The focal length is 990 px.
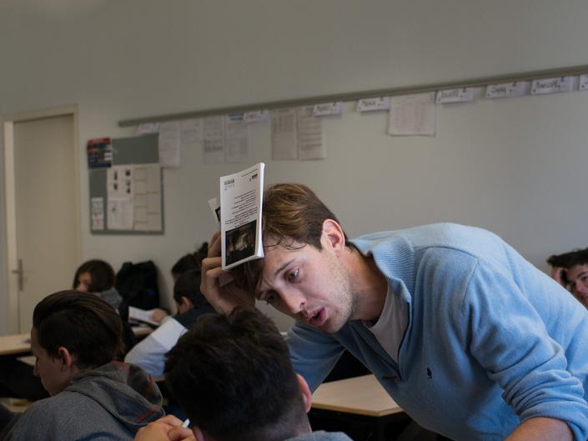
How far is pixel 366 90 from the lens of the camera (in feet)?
17.2

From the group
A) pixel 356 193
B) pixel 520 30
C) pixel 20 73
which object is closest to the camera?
pixel 520 30

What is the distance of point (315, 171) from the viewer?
5565 millimetres

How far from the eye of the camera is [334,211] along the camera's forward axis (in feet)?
17.9

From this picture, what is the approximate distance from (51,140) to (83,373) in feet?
18.9

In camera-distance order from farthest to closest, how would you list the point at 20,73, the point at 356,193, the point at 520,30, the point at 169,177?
the point at 20,73 > the point at 169,177 > the point at 356,193 > the point at 520,30

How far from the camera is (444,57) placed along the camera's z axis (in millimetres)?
4865

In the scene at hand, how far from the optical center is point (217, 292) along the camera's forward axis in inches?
71.5

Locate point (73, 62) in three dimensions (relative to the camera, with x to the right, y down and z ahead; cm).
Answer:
(-160, -115, 735)

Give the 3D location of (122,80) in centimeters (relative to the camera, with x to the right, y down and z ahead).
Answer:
(-117, -96, 689)

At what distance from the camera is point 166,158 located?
6.51 m

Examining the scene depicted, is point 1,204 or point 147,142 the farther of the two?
point 1,204

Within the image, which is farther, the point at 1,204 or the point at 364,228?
the point at 1,204

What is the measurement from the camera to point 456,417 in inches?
70.1

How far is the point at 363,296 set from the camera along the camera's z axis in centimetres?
175

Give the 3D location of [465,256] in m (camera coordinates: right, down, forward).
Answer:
(0.28, 0.06, 1.62)

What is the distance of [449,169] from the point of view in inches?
190

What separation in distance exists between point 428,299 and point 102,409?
2.63 feet

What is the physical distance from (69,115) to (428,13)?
3.46 metres

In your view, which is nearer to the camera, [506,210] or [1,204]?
[506,210]

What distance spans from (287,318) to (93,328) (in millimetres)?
3211

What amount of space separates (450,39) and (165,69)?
2354 mm

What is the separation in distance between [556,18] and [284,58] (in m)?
1.83
